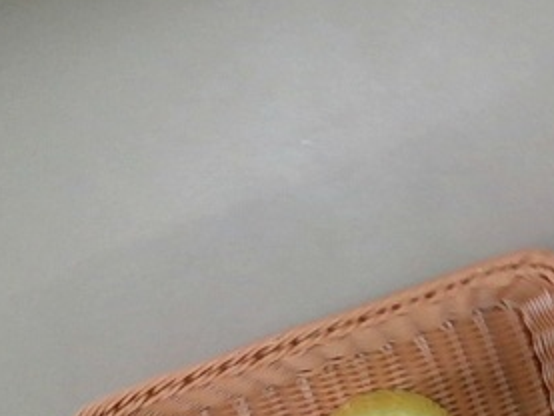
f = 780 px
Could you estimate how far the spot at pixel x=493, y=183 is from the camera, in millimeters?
approx. 515 millimeters
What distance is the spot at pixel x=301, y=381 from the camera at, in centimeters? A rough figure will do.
approx. 53 centimeters
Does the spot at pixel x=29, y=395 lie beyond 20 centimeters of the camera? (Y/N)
Y
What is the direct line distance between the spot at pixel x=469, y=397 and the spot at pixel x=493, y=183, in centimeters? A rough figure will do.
approx. 15 centimeters
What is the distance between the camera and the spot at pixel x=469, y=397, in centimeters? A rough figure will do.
approx. 51 centimeters
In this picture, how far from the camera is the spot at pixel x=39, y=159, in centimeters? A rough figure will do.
approx. 55 centimeters
